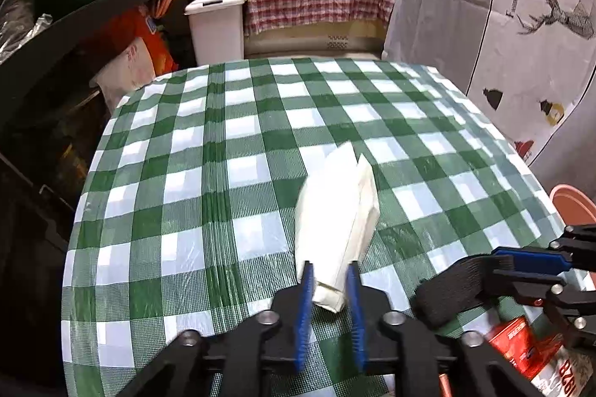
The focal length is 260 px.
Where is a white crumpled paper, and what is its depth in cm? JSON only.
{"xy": [338, 216], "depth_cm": 13.5}
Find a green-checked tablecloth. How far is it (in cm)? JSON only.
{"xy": [172, 182], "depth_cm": 17.8}
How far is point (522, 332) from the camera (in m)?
0.111
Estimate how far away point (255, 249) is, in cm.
15.6
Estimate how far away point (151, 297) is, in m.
0.125
